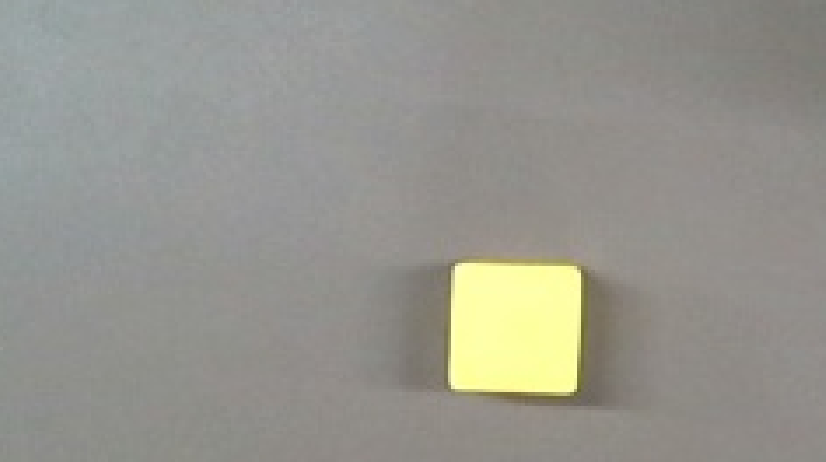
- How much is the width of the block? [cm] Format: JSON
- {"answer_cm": 5.1}
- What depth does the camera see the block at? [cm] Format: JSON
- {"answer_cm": 52.3}
